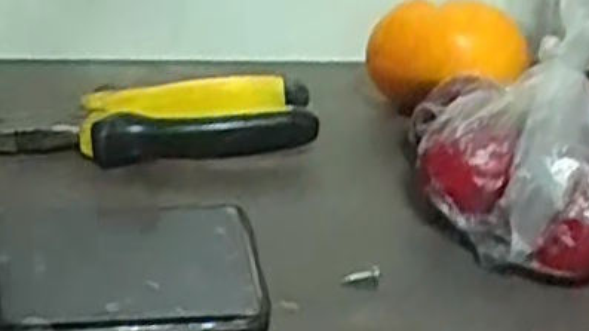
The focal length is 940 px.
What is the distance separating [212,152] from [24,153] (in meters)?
0.08

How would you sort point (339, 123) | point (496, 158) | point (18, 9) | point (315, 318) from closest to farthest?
1. point (315, 318)
2. point (496, 158)
3. point (339, 123)
4. point (18, 9)

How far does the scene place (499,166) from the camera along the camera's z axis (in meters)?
0.36

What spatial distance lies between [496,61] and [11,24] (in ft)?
0.87

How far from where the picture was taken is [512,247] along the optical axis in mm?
340

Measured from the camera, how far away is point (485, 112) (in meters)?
0.37

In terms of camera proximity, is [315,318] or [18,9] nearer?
[315,318]

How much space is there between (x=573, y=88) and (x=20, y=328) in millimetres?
221

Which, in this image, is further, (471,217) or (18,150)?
(18,150)

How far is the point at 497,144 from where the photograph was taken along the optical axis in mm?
359

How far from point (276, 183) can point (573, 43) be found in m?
0.14

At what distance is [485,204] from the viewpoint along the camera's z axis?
0.36m

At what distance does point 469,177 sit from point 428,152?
0.080 feet

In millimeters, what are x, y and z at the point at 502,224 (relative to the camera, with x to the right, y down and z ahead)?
(76, 22, 344)

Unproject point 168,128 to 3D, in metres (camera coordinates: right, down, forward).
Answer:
(-0.054, -0.016, 0.403)

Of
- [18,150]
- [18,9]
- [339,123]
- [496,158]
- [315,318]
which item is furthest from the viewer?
[18,9]

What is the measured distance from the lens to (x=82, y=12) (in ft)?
1.77

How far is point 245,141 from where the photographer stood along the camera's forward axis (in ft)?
1.34

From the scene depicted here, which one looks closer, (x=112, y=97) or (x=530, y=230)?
(x=530, y=230)

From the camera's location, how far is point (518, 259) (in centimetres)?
34.0

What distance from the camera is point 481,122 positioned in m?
0.36

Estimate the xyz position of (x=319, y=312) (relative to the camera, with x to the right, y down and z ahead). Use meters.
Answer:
(0.009, 0.051, 0.326)

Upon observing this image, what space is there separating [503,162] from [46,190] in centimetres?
18.1
